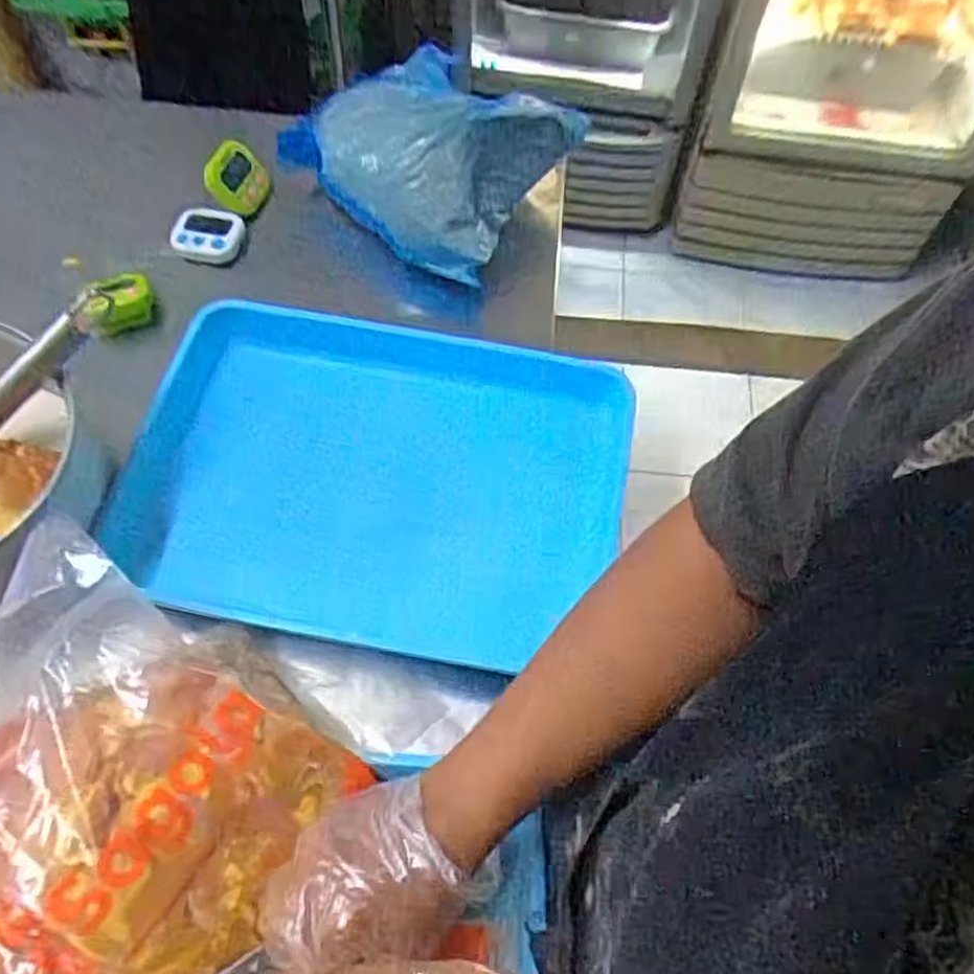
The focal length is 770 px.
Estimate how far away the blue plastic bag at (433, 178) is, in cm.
78.2
